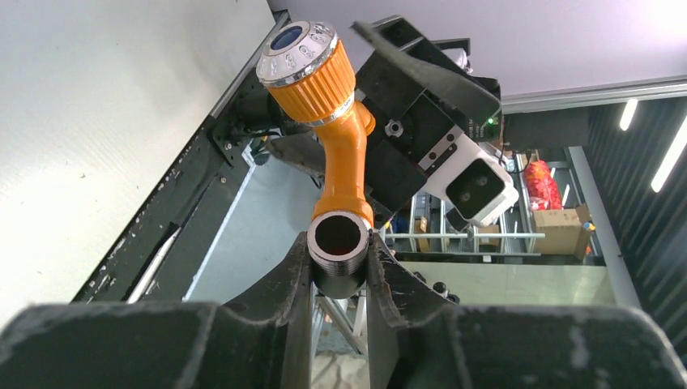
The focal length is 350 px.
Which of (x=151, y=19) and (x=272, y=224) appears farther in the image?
(x=272, y=224)

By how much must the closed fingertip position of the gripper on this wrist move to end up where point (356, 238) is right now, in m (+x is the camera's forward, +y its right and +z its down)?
(-0.012, 0.006, -0.001)

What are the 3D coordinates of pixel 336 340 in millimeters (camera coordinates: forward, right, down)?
(1034, -26, 432)

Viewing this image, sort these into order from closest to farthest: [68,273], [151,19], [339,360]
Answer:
[68,273] < [151,19] < [339,360]

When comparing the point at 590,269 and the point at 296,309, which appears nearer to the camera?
the point at 296,309

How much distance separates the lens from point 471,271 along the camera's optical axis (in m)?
4.411

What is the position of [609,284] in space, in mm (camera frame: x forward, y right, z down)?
(3806, 2919, 974)

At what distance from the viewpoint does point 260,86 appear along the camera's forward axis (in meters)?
0.629

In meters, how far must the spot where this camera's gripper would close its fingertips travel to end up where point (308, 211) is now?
0.697

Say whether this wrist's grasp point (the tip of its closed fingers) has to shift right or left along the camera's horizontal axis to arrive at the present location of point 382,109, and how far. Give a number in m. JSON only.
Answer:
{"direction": "right", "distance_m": 0.031}

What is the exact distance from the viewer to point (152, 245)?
16.43 inches

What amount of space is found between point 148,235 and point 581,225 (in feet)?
14.473

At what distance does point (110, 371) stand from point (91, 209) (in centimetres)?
40.0

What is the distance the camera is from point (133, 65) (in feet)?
1.321

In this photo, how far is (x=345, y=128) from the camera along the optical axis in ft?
0.543

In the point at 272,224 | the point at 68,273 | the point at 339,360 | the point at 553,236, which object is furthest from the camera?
the point at 553,236

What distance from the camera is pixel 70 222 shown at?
332 millimetres

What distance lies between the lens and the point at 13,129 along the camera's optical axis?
29.3 centimetres

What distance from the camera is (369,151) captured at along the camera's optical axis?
0.282 meters

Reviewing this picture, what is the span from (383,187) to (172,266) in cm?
31.1

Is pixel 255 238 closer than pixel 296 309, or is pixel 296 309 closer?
pixel 296 309

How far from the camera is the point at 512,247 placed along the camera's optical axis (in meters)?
4.233

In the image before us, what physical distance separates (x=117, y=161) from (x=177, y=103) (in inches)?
4.87

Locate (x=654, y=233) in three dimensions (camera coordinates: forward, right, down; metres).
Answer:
(3.341, 2.994, 0.367)

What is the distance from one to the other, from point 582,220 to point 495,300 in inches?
54.52

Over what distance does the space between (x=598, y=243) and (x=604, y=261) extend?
21.9cm

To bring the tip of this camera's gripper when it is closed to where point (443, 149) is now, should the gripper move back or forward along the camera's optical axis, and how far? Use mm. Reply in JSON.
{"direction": "forward", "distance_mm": 125}
